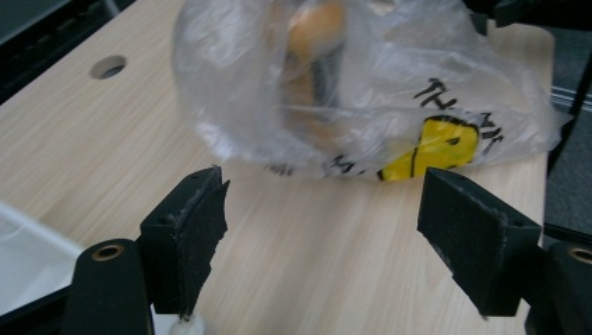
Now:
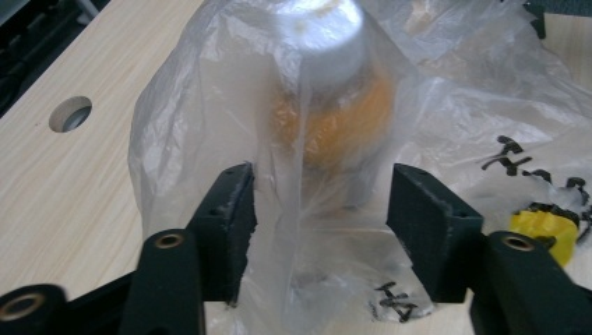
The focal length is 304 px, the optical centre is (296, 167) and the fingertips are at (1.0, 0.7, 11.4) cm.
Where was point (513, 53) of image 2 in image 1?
[450, 39]
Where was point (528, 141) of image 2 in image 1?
[449, 80]
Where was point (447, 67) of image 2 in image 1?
[401, 41]
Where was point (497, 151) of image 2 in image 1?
[427, 87]
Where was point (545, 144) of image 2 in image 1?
[462, 83]
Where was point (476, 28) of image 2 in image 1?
[425, 17]
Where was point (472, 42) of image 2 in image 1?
[422, 28]
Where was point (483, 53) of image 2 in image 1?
[430, 39]
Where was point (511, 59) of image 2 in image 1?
[449, 43]
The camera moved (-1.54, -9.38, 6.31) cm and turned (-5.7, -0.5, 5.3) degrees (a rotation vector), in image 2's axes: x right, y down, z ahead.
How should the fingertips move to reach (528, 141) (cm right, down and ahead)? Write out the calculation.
Same point in image 1: (449, 80)
Lens distortion: small
Corrected for the turn = (449, 80) rotated by (5.7, 0.5, -5.3) degrees = (448, 31)
Parallax in y = 31 − 141 = -110 px
Pixels from centre = 31 − 167 = -136 px
Depth = (focal length × move down − pixels from centre × move ahead) / parallax = (304 × (-9.38) − (-136) × 6.31) / (-110) = (-2851.52 − (-858.16)) / (-110) = -1993.36 / (-110) = 18.1 cm
Right of the camera ≈ 14.0 cm
Down from the camera ≈ -1.6 cm
From the fingertips = (right, down, depth) − fingertips = (14.0, -1.6, 18.1) − (1.0, 0.7, 11.4) = (13.0, -2.3, 6.7) cm
Between the fingers? no
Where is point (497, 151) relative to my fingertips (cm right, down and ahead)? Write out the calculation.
Same point in image 1: (427, 87)
Lens distortion: small
Corrected for the turn = (427, 87) rotated by (5.7, 0.5, -5.3) degrees = (425, 41)
Parallax in y = 41 − 151 = -110 px
Pixels from centre = 41 − 167 = -126 px
Depth = (focal length × move down − pixels from centre × move ahead) / parallax = (304 × (-9.38) − (-126) × 6.31) / (-110) = (-2851.52 − (-795.06)) / (-110) = -2056.46 / (-110) = 18.7 cm
Right of the camera = (x − centre x) × depth / focal length = (497 − 296) × 18.7 / 304 = 12.4 cm
Down from the camera = (y − centre y) × depth / focal length = (151 − 167) × 18.7 / 304 = -1.0 cm
From the fingertips = (right, down, depth) − fingertips = (12.4, -1.0, 18.7) − (1.0, 0.7, 11.4) = (11.4, -1.7, 7.3) cm
Between the fingers? no
